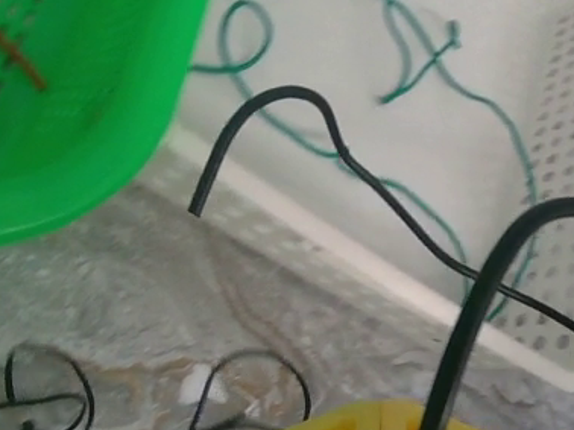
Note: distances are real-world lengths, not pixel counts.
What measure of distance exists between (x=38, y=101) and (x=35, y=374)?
0.108 m

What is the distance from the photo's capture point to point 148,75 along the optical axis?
0.187 metres

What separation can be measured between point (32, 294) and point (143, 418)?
0.068 m

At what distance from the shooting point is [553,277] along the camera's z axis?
1.062 ft

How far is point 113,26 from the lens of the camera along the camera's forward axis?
222 millimetres

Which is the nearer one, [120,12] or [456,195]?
[120,12]

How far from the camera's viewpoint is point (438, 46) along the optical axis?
0.395 m

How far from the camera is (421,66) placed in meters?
0.382

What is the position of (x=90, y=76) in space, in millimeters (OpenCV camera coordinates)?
(-68, -48, 219)

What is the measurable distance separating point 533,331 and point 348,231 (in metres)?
0.117

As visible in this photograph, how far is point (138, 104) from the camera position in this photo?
0.599 feet

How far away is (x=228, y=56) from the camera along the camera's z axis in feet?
1.027

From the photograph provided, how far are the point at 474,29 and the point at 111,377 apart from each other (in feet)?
1.086

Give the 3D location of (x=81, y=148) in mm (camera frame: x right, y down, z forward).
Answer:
(-56, -19, 174)

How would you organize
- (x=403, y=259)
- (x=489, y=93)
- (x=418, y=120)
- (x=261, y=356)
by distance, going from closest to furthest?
(x=261, y=356) → (x=403, y=259) → (x=418, y=120) → (x=489, y=93)

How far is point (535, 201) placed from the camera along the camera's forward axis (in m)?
0.370

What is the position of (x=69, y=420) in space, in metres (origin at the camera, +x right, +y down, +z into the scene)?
(-0.084, 0.080, 0.245)

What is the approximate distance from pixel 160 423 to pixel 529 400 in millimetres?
239

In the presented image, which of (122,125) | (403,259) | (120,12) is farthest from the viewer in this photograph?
(403,259)

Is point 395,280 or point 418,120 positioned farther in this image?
point 418,120

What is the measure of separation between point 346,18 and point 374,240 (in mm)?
136

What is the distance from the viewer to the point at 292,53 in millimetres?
334

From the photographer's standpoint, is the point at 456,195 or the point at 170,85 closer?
the point at 170,85
